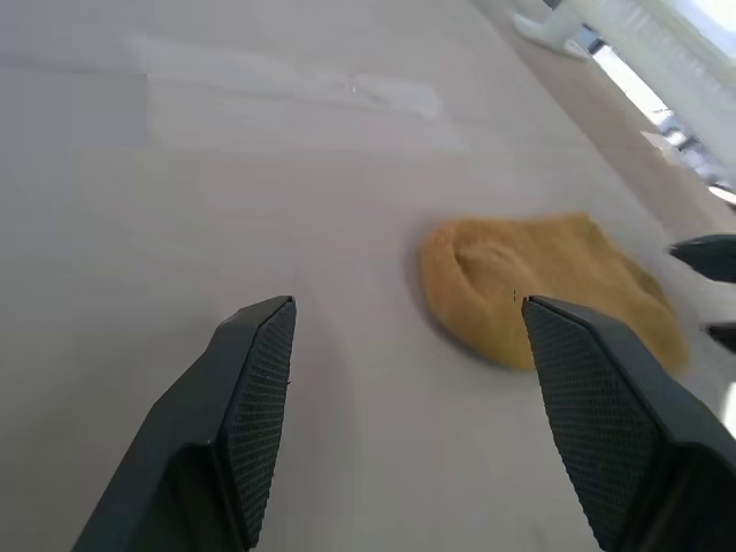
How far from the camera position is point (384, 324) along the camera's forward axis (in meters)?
0.15

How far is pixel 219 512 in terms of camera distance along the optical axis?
62mm

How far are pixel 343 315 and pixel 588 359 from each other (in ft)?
0.26

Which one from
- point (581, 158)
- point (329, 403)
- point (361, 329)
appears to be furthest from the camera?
point (581, 158)

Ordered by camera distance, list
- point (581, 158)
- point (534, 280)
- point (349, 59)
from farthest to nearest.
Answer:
point (581, 158) > point (349, 59) > point (534, 280)

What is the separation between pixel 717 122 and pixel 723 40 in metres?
0.06

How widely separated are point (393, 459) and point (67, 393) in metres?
0.08

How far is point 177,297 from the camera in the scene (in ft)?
0.37

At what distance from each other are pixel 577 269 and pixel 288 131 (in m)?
0.15

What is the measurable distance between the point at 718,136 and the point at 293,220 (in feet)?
1.21

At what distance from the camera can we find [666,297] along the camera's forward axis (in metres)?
0.26

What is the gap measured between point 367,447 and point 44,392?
0.07 m

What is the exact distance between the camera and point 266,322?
0.08 metres

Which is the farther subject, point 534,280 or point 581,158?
point 581,158

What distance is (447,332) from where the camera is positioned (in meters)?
0.16

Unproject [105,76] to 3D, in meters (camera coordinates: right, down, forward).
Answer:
(-0.087, -0.067, 0.148)

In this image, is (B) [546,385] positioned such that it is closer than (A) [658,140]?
Yes

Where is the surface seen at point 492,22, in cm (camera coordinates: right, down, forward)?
(14.0, -29.0, 50.5)

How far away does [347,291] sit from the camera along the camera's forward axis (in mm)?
148

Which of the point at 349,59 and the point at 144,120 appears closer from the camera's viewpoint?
the point at 144,120

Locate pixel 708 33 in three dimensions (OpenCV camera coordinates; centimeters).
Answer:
(26.2, -18.9, 34.3)

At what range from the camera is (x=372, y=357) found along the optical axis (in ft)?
0.45

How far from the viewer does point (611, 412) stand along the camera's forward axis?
0.221ft
